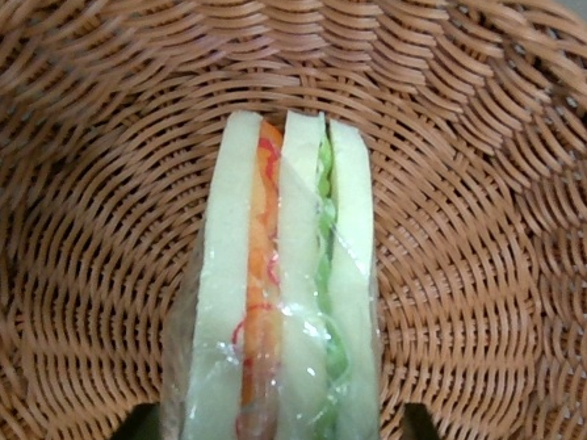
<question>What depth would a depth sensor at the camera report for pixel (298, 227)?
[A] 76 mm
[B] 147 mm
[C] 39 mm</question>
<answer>B</answer>
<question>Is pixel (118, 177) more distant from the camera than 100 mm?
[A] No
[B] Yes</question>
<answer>B</answer>
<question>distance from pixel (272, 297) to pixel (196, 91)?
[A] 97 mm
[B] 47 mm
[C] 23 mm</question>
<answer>A</answer>
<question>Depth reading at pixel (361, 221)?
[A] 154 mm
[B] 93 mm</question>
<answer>A</answer>
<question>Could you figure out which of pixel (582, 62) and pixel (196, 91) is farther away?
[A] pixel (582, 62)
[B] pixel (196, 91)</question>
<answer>B</answer>
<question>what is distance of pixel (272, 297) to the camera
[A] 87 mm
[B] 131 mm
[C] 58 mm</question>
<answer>B</answer>
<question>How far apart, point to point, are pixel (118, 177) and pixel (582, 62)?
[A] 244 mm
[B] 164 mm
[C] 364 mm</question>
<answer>B</answer>
